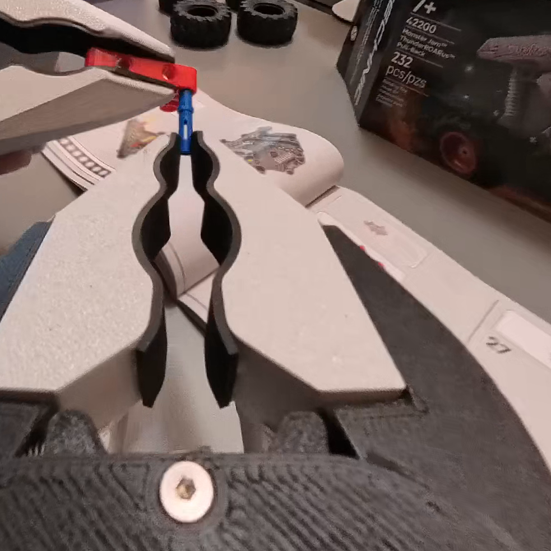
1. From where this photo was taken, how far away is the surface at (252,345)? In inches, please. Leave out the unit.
2.9
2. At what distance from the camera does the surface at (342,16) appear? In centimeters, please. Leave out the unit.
43.9
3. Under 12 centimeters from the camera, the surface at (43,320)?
yes
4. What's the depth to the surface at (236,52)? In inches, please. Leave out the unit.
14.4
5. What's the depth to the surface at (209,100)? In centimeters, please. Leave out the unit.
31.5
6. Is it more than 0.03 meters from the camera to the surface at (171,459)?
yes
